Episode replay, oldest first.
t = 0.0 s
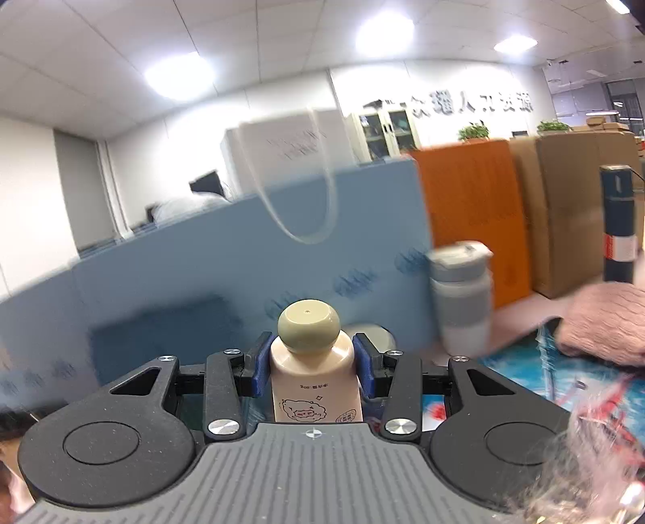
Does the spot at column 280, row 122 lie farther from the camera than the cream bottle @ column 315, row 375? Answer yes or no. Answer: yes
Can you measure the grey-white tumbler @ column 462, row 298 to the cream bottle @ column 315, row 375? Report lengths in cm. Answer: 29.0 centimeters
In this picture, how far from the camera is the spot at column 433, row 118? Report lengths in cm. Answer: 376.5 centimeters
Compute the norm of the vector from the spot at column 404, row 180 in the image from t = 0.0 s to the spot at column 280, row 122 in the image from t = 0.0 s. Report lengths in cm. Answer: 17.1 centimeters
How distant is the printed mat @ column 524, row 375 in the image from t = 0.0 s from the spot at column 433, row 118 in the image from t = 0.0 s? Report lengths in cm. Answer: 445.8 centimeters
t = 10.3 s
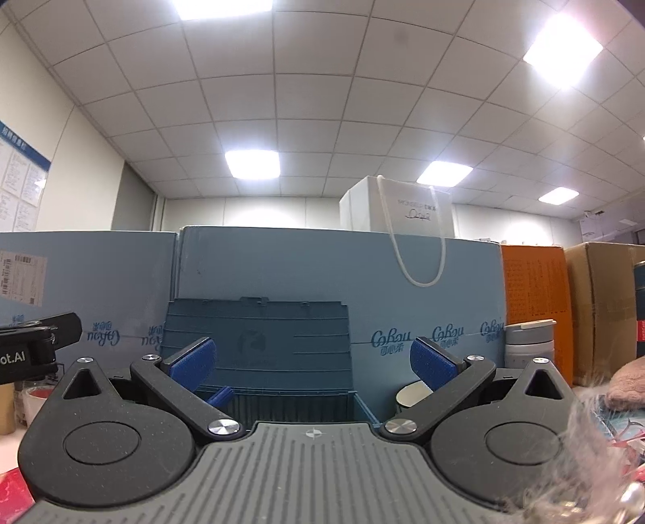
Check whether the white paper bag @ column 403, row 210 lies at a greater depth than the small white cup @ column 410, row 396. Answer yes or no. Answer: yes
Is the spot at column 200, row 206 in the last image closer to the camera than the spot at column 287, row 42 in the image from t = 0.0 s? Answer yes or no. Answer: no
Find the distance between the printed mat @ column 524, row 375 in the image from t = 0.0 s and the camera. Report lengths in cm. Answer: 28.0 centimeters
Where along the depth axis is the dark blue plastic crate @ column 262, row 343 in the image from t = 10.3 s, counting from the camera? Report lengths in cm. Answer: 30.3 centimeters
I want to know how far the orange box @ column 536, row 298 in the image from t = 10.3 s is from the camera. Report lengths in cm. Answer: 43.2 centimeters
